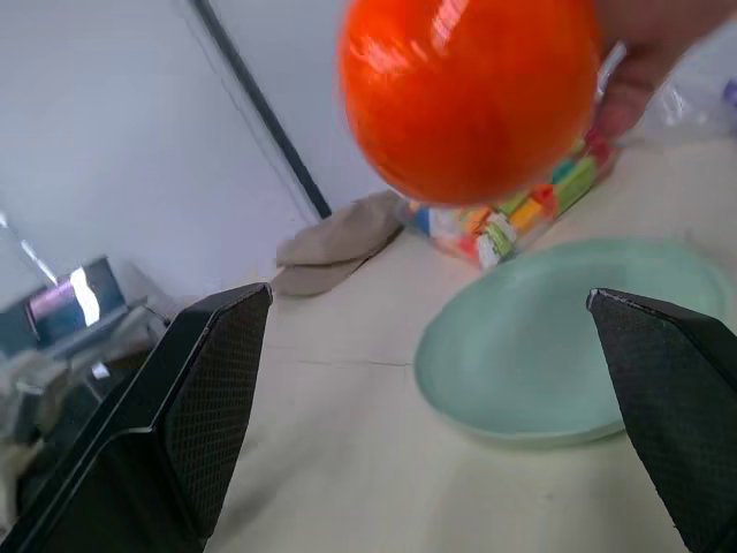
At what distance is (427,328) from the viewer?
376 mm

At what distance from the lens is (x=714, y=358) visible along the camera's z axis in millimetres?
66

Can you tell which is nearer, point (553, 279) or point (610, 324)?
point (610, 324)

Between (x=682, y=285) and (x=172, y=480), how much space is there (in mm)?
298

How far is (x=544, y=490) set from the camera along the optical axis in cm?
21.4

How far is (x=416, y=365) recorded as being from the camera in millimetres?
341

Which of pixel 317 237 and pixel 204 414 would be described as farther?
pixel 317 237

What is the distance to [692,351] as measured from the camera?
0.227ft

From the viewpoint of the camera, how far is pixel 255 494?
314 mm

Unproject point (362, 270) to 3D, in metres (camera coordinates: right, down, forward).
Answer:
(0.000, -0.008, 0.598)

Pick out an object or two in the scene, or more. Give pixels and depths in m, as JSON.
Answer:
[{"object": "fruit", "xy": [472, 93], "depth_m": 0.107}]

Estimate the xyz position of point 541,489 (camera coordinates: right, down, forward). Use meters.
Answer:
(0.086, 0.102, 0.216)

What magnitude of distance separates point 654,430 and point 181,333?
0.269ft

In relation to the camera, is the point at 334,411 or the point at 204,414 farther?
the point at 334,411

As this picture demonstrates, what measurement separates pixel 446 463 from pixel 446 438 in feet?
0.059

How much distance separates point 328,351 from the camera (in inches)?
17.60

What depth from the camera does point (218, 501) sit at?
71mm
